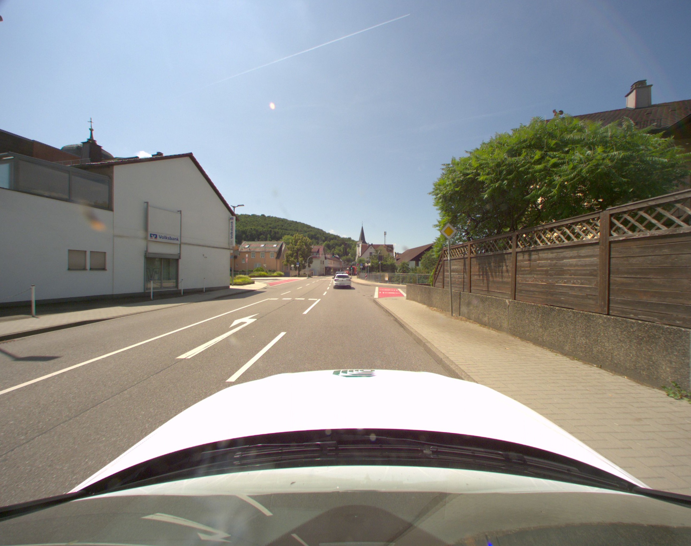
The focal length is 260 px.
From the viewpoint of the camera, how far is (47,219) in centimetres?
1107

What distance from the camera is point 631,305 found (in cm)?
343

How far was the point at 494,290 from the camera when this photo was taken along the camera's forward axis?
21.6 feet

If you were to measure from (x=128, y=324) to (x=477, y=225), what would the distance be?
1126 centimetres

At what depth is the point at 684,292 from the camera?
291 centimetres

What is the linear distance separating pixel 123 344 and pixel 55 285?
401 inches

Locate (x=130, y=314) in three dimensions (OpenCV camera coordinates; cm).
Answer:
(-778, 152, 915)

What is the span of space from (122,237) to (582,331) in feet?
62.1

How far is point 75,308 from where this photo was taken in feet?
34.4

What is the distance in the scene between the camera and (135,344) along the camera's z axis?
5412 millimetres

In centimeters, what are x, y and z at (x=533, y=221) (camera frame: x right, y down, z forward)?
(505, -136, 714)

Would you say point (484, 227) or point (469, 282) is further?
point (484, 227)

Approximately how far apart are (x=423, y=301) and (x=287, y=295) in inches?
365

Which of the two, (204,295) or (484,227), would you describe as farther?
(204,295)

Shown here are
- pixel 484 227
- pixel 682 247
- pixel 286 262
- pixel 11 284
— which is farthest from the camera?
pixel 286 262

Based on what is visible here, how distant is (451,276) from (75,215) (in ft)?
55.1

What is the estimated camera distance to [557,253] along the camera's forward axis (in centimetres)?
466

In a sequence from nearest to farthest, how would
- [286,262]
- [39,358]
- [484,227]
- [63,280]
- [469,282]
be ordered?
[39,358] → [469,282] → [484,227] → [63,280] → [286,262]

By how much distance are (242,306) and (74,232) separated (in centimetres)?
867

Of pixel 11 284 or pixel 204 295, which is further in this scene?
pixel 204 295

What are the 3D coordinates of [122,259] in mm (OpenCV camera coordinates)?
(-12308, -622, 13946)

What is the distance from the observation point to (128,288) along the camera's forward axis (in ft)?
46.7

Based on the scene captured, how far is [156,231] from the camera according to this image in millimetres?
15581
